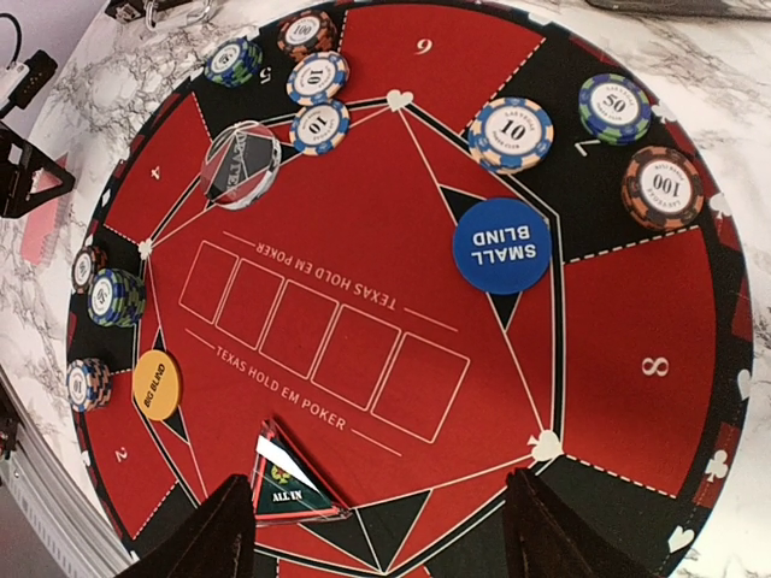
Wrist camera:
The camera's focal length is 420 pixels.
Operator: Does aligning the hand with the blue disc at 501,243 involve moving right? Yes or no?
Robot: Yes.
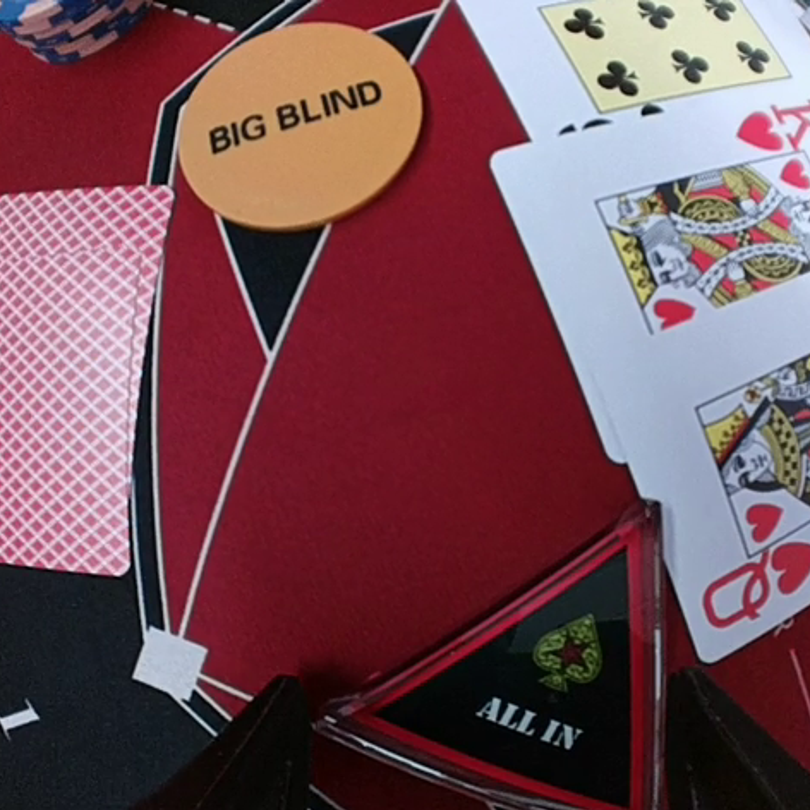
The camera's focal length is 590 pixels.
Operator: Does aligning the hand with the orange big-blind disc involve moving right? Yes or no?
Robot: No.
